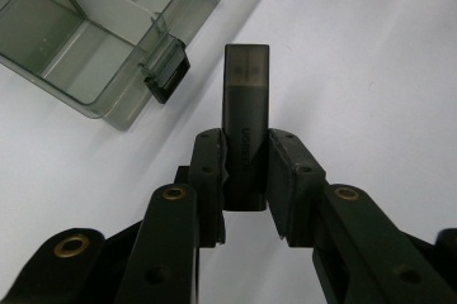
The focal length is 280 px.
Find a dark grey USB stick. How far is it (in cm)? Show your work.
Location: (246, 76)
Endpoints: (245, 44), (245, 210)
Span in pixels = 210 - 44 = 166 px
Actual span ≈ 5.5 cm
Distance = focal length × actual span / span in pixels = 280 × 5.5 / 166 = 9.3 cm
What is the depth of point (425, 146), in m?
0.148
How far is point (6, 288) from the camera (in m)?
0.135
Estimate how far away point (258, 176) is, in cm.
9.3
